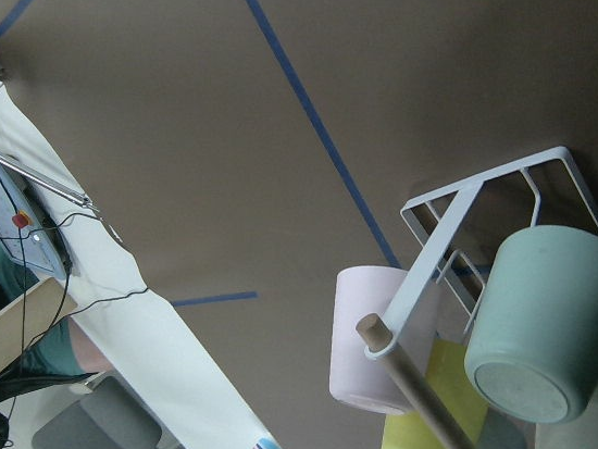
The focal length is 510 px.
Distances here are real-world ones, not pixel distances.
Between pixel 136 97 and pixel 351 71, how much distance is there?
0.251m

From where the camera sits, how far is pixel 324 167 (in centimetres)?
43.8

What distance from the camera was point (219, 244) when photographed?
588 mm

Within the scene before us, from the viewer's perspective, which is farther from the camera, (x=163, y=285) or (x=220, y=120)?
(x=163, y=285)

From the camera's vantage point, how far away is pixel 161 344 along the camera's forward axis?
1129mm

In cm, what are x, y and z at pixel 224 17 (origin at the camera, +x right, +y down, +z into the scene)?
(-5.9, -16.5, 40.5)

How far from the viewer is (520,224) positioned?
36.9 cm

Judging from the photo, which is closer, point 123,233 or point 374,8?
point 374,8

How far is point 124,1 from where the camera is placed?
0.452 metres

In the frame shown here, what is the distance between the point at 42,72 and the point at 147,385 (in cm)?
97.1

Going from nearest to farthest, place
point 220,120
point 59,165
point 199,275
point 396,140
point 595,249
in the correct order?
point 595,249 < point 396,140 < point 220,120 < point 199,275 < point 59,165

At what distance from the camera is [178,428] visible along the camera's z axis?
1.414 m

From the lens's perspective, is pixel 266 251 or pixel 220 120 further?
pixel 266 251

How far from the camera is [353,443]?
697 millimetres

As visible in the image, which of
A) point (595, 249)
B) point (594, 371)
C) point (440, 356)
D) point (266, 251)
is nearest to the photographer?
point (594, 371)

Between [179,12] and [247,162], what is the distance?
14.2 centimetres

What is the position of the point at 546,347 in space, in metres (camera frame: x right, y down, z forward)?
(0.112, 0.055, 0.225)

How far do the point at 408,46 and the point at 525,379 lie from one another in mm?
222

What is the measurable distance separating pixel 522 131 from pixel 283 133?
197 millimetres

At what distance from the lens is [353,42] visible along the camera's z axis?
357 mm

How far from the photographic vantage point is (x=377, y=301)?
321mm

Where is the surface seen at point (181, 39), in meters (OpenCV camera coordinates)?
(-0.102, -0.161, 0.442)

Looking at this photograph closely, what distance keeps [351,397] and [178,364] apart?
0.901 meters
